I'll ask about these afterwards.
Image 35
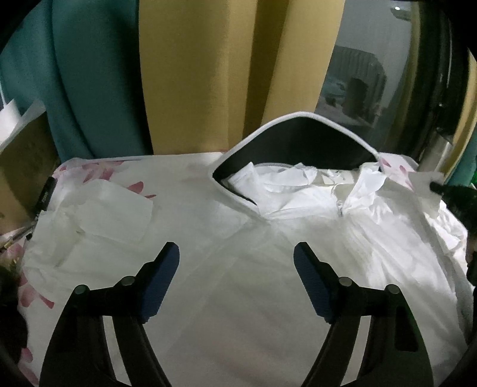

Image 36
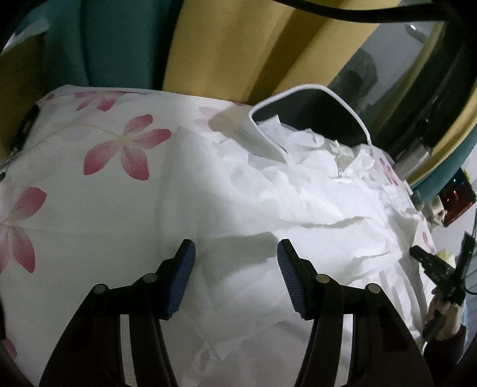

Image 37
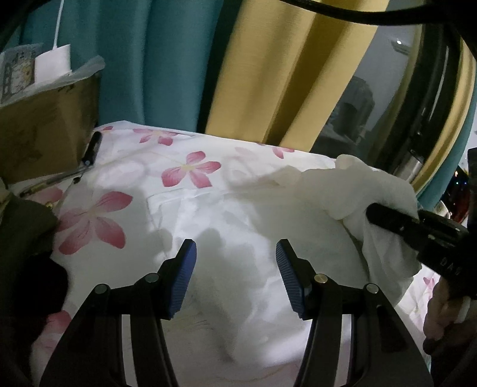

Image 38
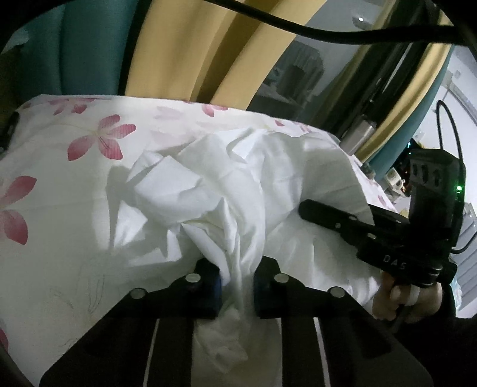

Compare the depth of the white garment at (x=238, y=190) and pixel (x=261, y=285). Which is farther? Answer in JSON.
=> {"answer": "white garment at (x=238, y=190)"}
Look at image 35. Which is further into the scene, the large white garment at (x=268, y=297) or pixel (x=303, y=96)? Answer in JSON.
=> {"answer": "pixel (x=303, y=96)"}
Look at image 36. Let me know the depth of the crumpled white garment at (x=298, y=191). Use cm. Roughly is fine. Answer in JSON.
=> {"answer_cm": 19}
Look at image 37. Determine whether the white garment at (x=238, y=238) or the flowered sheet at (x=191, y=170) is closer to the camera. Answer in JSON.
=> {"answer": "white garment"}
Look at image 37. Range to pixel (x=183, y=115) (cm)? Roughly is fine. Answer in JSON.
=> {"answer_cm": 32}
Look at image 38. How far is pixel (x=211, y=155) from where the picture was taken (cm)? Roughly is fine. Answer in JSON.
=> {"answer_cm": 13}
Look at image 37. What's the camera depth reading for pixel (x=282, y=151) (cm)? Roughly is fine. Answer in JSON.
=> {"answer_cm": 41}
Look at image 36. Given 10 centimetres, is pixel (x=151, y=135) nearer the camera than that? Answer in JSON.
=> {"answer": false}
